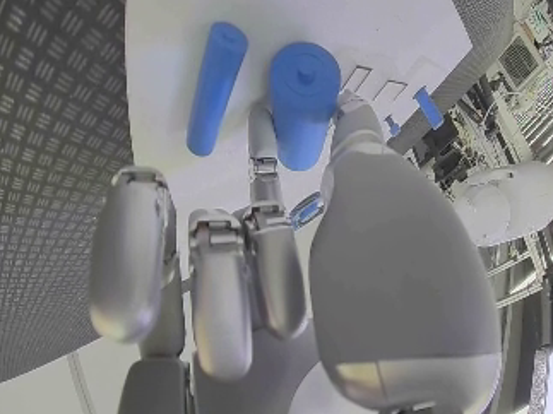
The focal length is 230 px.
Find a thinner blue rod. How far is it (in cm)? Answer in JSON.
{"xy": [216, 84], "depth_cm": 7.6}
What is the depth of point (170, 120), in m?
0.093
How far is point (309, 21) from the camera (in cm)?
9.8
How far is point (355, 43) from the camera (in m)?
0.130
